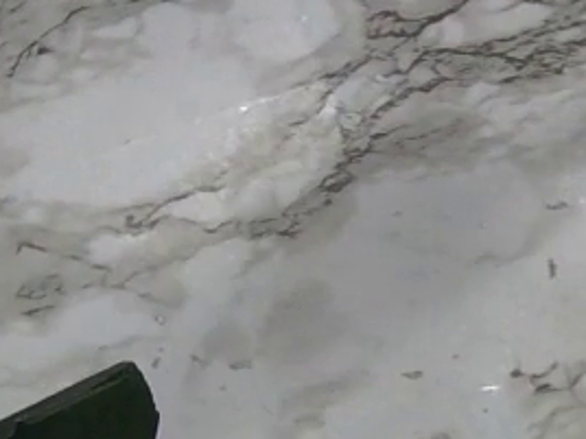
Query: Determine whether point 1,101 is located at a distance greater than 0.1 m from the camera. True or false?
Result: True
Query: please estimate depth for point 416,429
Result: ~0.269 m
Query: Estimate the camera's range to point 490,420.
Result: ~0.268 m
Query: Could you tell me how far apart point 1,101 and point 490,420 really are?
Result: ~0.178 m
